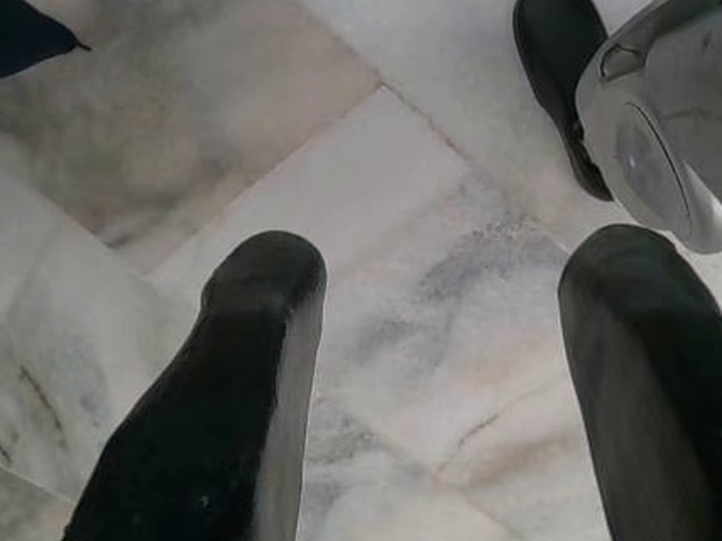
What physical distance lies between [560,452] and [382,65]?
42.3 centimetres

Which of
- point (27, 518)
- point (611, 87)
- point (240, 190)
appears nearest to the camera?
point (611, 87)

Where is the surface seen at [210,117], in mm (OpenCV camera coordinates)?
(-134, -137, 603)

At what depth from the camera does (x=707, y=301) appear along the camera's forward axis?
8.1 centimetres

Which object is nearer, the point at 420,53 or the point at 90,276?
the point at 420,53

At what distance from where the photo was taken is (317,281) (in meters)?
0.10

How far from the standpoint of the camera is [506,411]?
0.68 metres

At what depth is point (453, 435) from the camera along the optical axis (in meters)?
0.69

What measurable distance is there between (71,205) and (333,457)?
0.37 metres

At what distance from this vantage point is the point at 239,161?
2.015 ft

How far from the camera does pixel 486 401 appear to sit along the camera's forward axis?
2.214 ft

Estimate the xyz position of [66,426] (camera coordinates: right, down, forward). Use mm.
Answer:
(-323, 172, 760)

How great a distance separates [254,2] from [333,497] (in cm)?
50.8

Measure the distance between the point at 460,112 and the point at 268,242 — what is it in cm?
50.3

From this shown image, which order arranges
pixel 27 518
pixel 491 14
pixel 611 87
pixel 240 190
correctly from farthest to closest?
pixel 27 518 > pixel 240 190 > pixel 491 14 > pixel 611 87

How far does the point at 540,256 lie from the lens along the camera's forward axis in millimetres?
613

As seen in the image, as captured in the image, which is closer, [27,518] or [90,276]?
[90,276]

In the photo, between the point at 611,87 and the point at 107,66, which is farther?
the point at 107,66

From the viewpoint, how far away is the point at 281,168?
24.04 inches

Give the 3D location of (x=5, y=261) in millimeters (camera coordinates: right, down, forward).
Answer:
(-356, -10, 690)

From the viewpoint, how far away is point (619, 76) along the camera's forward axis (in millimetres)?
293

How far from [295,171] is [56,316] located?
30.3cm

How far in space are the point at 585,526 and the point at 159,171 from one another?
0.57m
